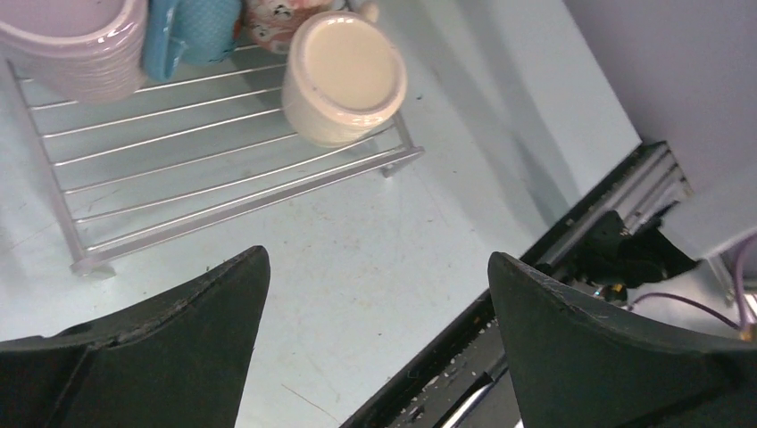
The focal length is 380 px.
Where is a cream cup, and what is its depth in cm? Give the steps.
Pixel: (345, 76)
Endpoints: (291, 124), (384, 35)
Apparent size = √((384 - 291)² + (124 - 35)²) = 129 px
Physical size ≈ 11.3 cm
Depth = focal length · physical size / apparent size = 380 · 11.3 / 129 = 33.3 cm
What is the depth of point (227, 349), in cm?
11.1
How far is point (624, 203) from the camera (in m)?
0.621
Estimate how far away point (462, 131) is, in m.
0.515
